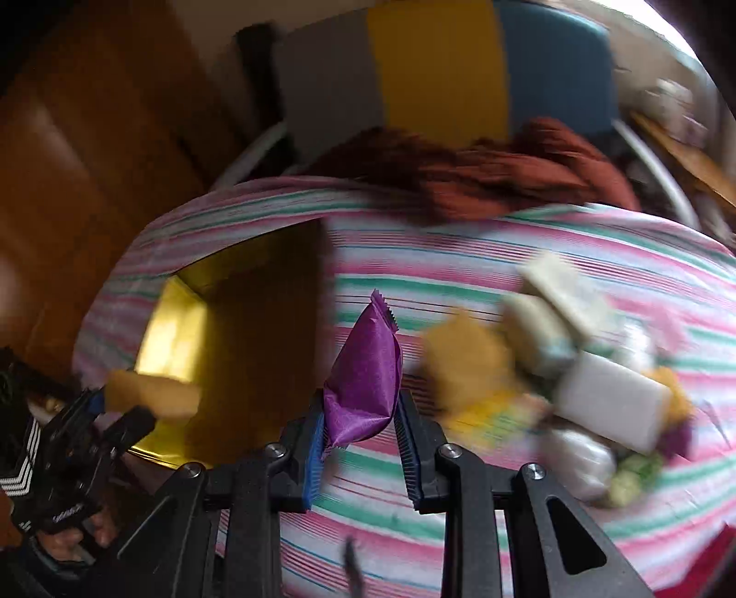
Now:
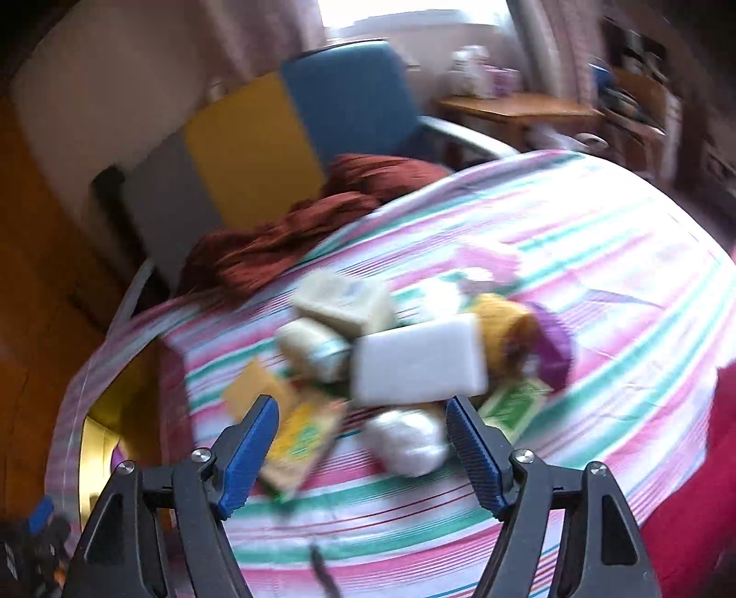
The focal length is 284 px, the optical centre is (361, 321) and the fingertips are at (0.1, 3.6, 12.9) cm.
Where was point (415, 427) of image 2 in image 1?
[596, 459]
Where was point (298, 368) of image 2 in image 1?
[515, 346]
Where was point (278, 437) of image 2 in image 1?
[475, 413]
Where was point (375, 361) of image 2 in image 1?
[588, 382]
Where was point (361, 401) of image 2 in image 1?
[559, 409]
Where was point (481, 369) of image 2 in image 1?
[651, 435]
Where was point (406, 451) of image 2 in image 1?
[581, 475]
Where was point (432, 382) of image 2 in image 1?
[617, 425]
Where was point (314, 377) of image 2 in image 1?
[526, 364]
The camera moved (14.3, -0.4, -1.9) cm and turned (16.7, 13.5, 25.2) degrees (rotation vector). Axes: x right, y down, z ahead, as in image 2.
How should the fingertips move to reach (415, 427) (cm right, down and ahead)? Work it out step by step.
Match in image 1: (596, 459)
Lens distortion: too large to triangulate
Depth by eye: about 17.3 cm
Right of the camera: about 3.5 cm
Down from the camera: about 6.9 cm
Offset = (right, down, depth) - fingertips = (3.5, 6.9, 17.3) - (0.1, 3.6, 12.9) = (3.4, 3.3, 4.4) cm
Between the fingers? no
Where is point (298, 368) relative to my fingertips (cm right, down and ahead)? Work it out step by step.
Match in image 1: (515, 346)
Lens distortion: too large to triangulate
Depth by eye: about 24.0 cm
Right of the camera: about -5.5 cm
Down from the camera: about 4.1 cm
Offset = (right, down, depth) - fingertips = (-5.5, 4.1, 24.0) - (0.1, 3.6, 12.9) = (-5.6, 0.5, 11.1) cm
Between the fingers? no
